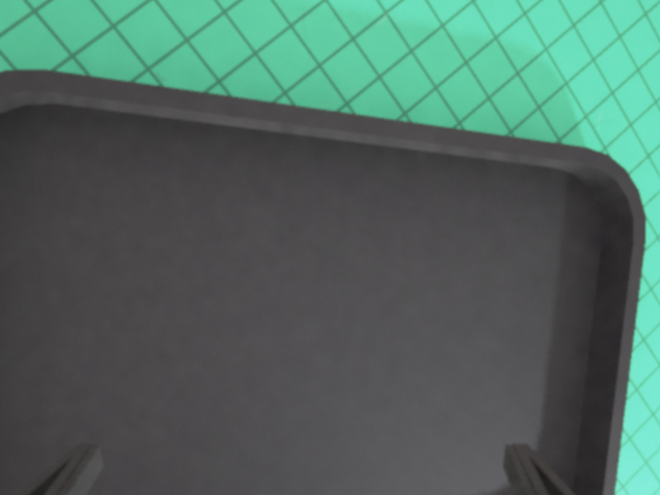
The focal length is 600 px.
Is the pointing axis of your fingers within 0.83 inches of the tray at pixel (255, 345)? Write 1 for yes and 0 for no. 0
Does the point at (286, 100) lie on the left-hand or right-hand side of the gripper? Left.
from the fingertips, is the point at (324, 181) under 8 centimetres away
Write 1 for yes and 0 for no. 0
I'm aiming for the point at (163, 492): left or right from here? Left.
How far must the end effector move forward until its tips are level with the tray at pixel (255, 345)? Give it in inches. 4.2 inches.
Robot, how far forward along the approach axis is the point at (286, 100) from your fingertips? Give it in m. 0.137 metres.
